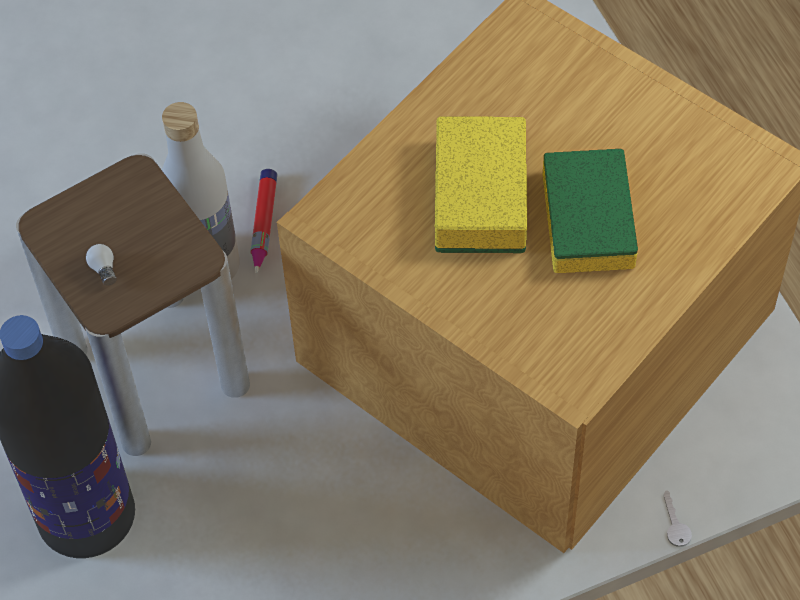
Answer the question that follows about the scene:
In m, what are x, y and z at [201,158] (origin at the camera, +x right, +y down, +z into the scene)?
(-0.174, -0.124, 1.718)

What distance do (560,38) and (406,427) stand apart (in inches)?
14.58

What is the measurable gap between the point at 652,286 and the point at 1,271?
2.157 ft

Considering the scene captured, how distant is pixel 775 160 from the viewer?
5.386 feet

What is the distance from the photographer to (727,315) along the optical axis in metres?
1.69

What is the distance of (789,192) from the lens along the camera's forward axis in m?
1.62

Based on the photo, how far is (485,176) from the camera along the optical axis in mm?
1596

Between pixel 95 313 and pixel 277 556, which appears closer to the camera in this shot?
pixel 95 313

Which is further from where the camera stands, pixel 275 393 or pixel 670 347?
pixel 275 393

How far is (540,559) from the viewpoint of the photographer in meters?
1.70

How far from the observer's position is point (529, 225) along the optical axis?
161.3 centimetres

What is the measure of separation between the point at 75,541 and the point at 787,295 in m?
1.39

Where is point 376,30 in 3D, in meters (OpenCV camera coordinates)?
(-0.024, -0.279, 2.023)

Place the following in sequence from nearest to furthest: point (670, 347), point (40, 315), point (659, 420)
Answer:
point (670, 347) < point (659, 420) < point (40, 315)

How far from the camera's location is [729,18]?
3045 millimetres

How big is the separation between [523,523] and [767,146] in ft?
1.28

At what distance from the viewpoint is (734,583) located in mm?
2542

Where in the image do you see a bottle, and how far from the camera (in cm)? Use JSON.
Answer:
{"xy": [61, 442], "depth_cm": 153.8}
